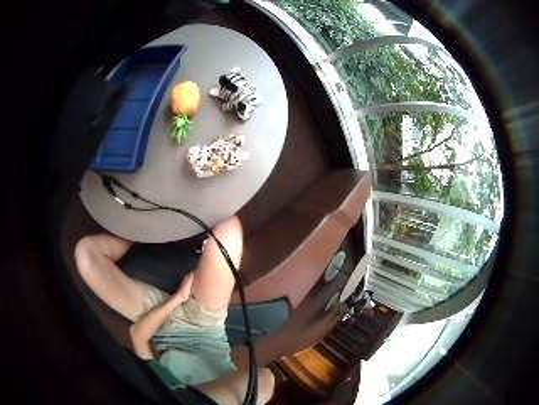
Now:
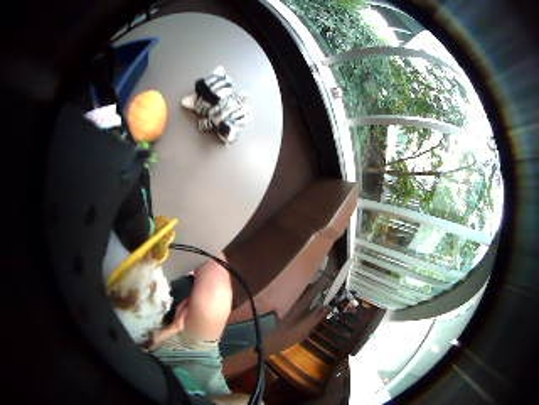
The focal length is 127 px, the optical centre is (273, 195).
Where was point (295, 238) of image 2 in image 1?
[308, 221]
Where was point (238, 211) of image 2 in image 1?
[253, 176]
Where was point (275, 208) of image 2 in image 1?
[289, 196]
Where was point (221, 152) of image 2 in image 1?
[240, 126]
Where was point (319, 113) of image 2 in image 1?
[326, 108]
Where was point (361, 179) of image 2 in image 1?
[375, 172]
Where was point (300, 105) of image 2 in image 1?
[309, 101]
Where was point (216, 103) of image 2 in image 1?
[235, 90]
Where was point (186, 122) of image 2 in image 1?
[213, 106]
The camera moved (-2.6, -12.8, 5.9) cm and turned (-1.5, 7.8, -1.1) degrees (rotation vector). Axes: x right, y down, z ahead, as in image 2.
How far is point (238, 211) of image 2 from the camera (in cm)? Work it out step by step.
Same point in image 1: (253, 176)
Lens distortion: small
Without the rotation = (253, 176) rotated by (1.5, -7.8, 1.1) degrees = (235, 171)
Disparity in y = 171 - 211 = -40 px
Pixels from centre = 171 - 195 = -24 px
Depth = (focal length × move down - pixels from centre × move ahead) / disparity = (127 × (-12.8) - (-24) × 5.9) / (-40) = (-1625.6 - (-141.6)) / (-40) = -1484 / (-40) = 37.1 cm
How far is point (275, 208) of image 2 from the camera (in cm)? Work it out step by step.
Same point in image 1: (289, 196)
Lens distortion: small
Without the rotation = (289, 196) rotated by (1.5, -7.8, 1.1) degrees = (272, 193)
Disparity in y = 193 - 208 = -15 px
Pixels from centre = 193 - 195 = -2 px
Depth = (focal length × move down - pixels from centre × move ahead) / disparity = (127 × (-12.8) - (-2) × 5.9) / (-15) = (-1625.6 - (-11.8)) / (-15) = -1613.8 / (-15) = 107.6 cm
